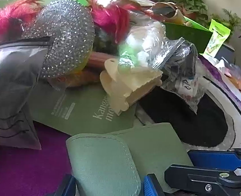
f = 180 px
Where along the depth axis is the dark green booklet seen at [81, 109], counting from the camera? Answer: 0.169 m
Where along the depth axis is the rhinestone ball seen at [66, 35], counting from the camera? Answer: 0.129 m
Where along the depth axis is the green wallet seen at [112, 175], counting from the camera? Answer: 0.109 m
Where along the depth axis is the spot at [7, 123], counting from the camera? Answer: 0.109 m
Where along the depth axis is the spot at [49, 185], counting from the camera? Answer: 0.110 m
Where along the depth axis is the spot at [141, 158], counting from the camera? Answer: 0.128 m
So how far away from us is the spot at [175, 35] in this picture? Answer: 0.325 m
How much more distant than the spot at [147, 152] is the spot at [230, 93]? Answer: 0.157 m
